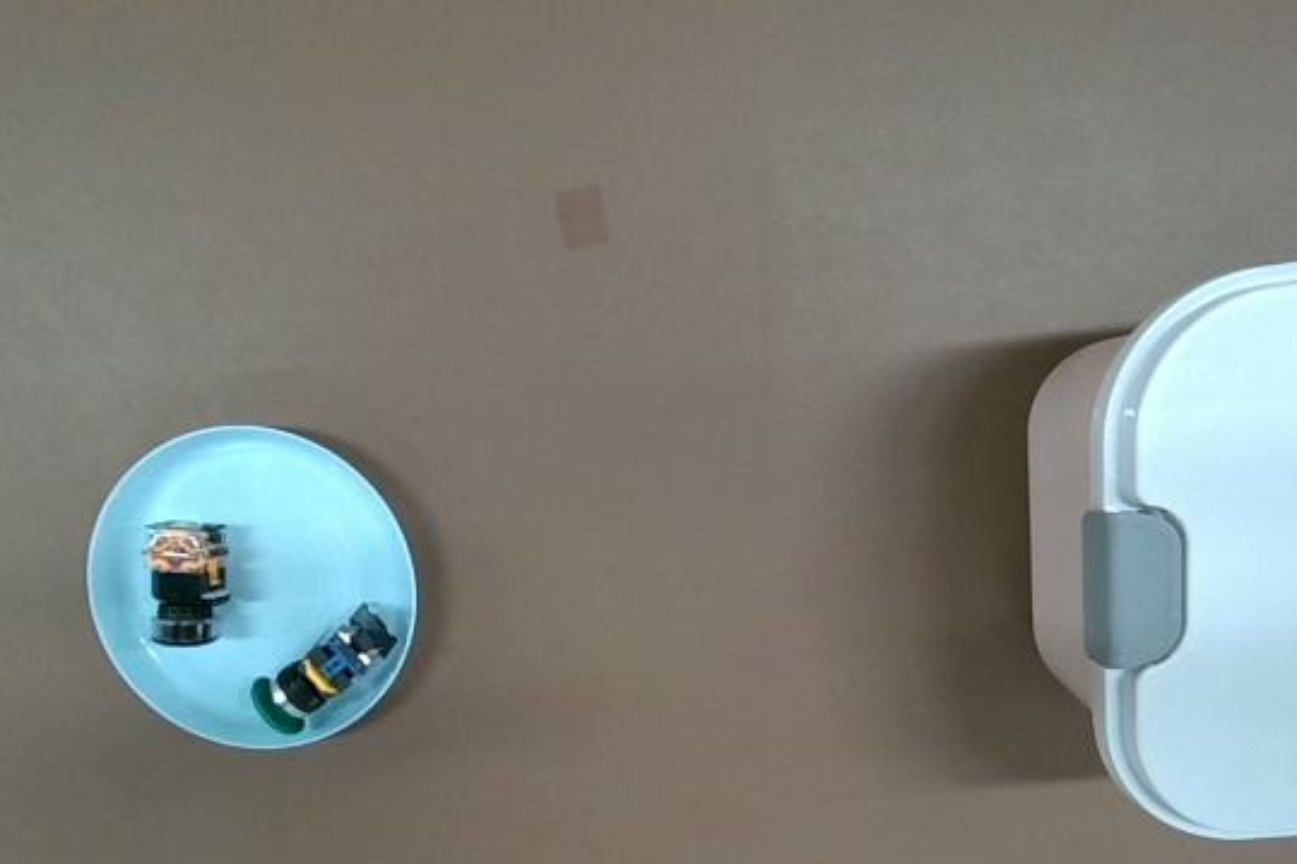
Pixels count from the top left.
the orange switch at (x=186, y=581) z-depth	50.3 cm
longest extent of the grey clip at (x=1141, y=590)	6.5 cm
